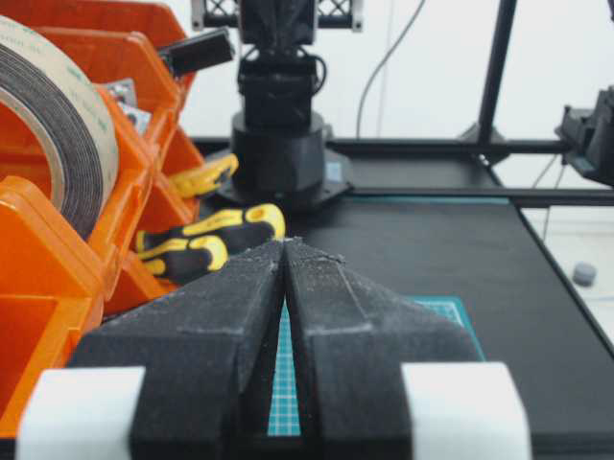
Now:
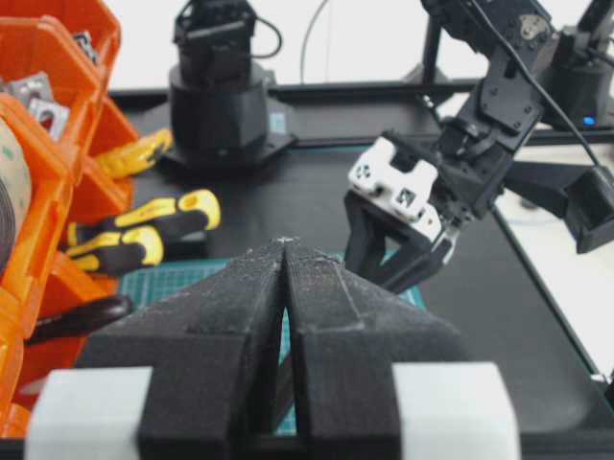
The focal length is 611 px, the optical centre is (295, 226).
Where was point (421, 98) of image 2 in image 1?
[477, 157]
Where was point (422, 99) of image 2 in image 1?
[478, 157]
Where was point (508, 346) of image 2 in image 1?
[569, 395]
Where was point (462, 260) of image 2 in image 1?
[518, 310]
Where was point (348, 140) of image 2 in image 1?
[402, 190]
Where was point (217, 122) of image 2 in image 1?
[277, 162]
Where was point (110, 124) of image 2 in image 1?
[180, 149]
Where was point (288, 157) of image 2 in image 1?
[343, 204]
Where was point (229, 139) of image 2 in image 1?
[288, 180]
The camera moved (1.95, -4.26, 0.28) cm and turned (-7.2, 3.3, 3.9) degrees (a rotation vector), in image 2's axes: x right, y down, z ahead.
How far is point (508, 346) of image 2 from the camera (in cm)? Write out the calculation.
Match in image 1: (569, 395)
Lens distortion: small
Corrected for the turn = (569, 395) rotated by (7.2, -3.3, -3.9) degrees = (530, 295)
Parallax in y = 295 − 346 = -51 px
Pixels from centre = 295 − 226 = 69 px
Depth = (focal length × move down − pixels from centre × move ahead) / parallax = (611 × (-4.26) − 69 × 0.28) / (-51) = (-2602.86 − 19.32) / (-51) = -2622.18 / (-51) = 51.4 cm
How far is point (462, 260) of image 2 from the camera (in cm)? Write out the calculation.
Match in image 1: (518, 310)
Lens distortion: small
Corrected for the turn = (518, 310) rotated by (7.2, -3.3, -3.9) degrees = (480, 218)
Parallax in y = 218 − 260 = -42 px
Pixels from centre = 218 − 226 = -8 px
Depth = (focal length × move down − pixels from centre × move ahead) / parallax = (611 × (-4.26) − (-8) × 0.28) / (-42) = (-2602.86 − (-2.24)) / (-42) = -2600.62 / (-42) = 61.9 cm
